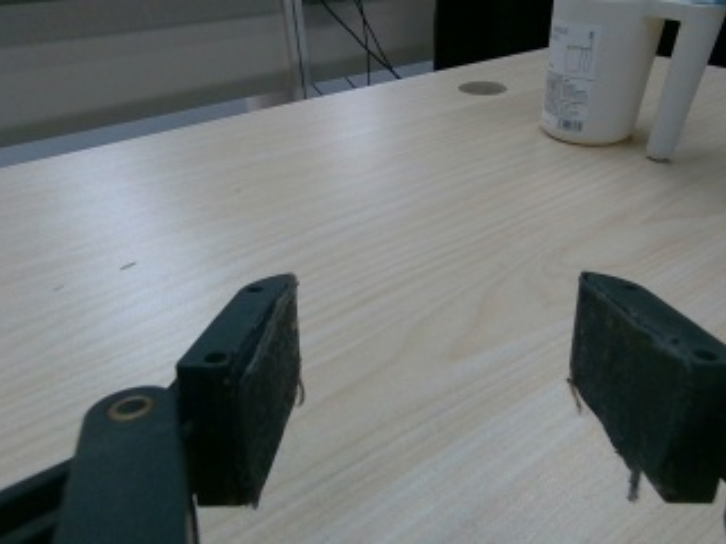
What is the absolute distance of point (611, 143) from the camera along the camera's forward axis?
35.2 cm

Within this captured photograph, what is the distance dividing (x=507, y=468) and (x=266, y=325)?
0.341 ft

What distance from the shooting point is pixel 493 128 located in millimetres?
392

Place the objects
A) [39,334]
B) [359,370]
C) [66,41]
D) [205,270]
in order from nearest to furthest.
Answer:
1. [359,370]
2. [39,334]
3. [205,270]
4. [66,41]

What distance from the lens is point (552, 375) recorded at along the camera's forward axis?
17.9 centimetres

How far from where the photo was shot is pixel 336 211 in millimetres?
290

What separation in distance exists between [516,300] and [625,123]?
21.1 centimetres

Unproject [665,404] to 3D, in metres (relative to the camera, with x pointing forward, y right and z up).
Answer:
(0.068, 0.044, -0.019)

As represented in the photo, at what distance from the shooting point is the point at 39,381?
7.66 inches

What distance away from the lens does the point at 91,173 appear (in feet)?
1.175

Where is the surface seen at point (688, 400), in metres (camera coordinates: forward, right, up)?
(0.064, 0.045, -0.018)

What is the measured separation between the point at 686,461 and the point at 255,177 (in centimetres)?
30.7

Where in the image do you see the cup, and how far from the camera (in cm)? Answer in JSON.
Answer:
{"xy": [597, 69], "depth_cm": 31.5}

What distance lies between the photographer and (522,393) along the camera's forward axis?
17.3 centimetres

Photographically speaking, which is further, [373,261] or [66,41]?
[66,41]

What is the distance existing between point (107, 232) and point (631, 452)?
0.286 m

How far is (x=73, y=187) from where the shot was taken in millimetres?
340

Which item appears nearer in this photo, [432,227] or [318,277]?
[318,277]
